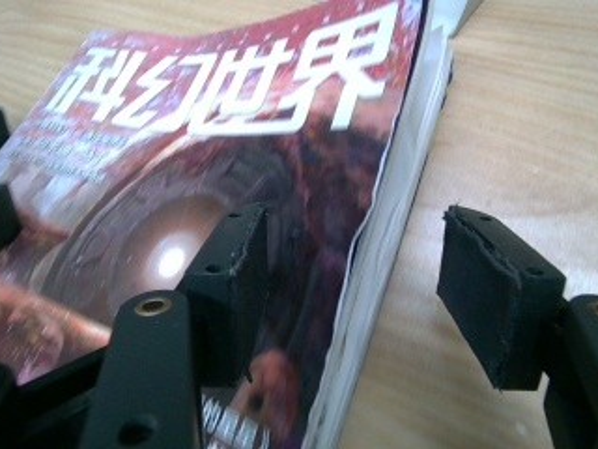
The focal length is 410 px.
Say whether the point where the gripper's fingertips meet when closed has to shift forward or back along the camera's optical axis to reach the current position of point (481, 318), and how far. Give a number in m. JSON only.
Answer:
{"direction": "back", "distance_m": 0.035}

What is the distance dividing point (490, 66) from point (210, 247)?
0.125m

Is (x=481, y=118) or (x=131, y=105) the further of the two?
(x=131, y=105)

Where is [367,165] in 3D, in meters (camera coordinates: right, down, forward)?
(0.019, -0.016, 0.113)

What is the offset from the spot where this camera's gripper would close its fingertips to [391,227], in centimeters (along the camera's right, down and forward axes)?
(1.3, -0.6, 1.1)

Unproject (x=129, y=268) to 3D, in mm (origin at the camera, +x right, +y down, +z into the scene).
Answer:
(-57, 15, 140)

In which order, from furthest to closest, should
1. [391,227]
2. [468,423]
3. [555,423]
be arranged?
[391,227], [468,423], [555,423]

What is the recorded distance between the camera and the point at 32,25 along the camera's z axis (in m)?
0.251

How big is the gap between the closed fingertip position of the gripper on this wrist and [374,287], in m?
0.014

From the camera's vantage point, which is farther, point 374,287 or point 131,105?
point 131,105

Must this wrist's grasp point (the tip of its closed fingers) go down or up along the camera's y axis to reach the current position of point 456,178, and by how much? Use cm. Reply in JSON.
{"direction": "up", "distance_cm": 2.1}

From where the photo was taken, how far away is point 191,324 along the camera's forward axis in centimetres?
6.6

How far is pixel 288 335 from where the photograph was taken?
0.108 meters

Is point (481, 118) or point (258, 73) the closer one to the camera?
point (481, 118)

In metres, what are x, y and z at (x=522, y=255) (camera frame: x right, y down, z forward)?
(0.040, 0.006, 0.071)

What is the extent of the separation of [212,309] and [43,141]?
162mm

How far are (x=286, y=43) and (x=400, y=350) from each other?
12.2 cm

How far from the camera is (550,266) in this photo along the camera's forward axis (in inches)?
2.66

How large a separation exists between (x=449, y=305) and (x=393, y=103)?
2.31 inches

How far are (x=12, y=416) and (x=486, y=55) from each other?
6.56 inches

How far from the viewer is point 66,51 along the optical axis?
0.229 m

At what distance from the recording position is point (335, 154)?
0.393ft

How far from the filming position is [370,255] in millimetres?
117

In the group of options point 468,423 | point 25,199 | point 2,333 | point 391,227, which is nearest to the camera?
point 468,423

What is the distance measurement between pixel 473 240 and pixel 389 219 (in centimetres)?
4.4

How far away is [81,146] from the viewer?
0.589 ft

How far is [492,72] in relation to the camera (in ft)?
0.468
